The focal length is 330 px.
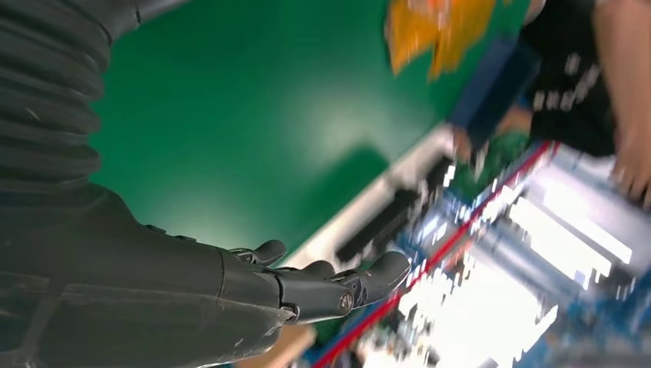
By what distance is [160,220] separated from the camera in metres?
0.430

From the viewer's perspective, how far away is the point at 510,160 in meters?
2.771
